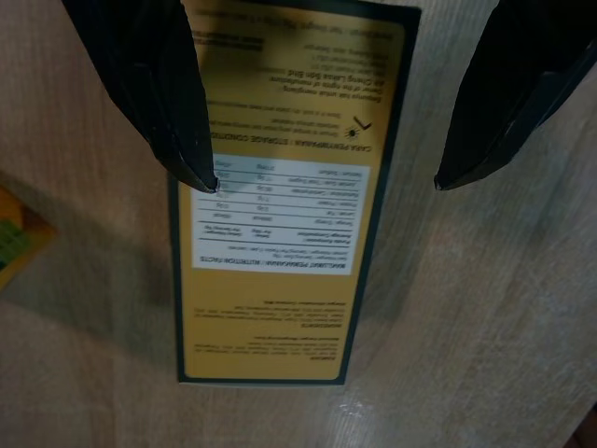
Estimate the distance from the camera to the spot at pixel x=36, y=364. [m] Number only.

0.250

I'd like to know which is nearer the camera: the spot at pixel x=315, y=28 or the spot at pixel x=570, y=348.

spot at pixel x=315, y=28

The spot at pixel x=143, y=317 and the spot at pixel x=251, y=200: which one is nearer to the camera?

spot at pixel x=251, y=200

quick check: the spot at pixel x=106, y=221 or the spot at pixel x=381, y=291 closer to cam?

spot at pixel x=106, y=221

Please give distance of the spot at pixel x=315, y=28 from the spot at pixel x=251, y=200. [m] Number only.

0.057

